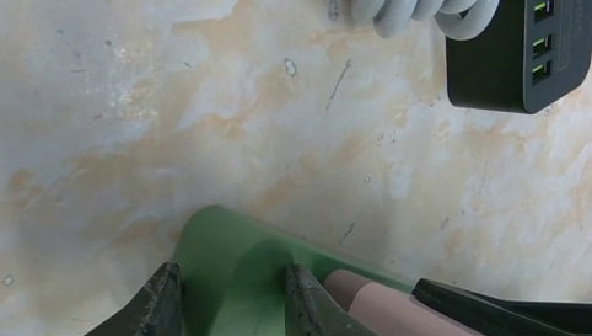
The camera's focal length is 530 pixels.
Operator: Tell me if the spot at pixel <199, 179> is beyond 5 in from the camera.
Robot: Yes
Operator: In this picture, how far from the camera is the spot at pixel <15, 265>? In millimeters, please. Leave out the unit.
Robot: 126
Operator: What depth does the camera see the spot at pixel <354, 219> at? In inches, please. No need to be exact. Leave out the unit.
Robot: 8
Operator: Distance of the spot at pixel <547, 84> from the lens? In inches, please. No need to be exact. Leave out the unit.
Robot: 8
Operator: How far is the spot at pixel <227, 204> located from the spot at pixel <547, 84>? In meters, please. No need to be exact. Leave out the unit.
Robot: 0.13
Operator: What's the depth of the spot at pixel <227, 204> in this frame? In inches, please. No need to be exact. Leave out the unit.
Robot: 7
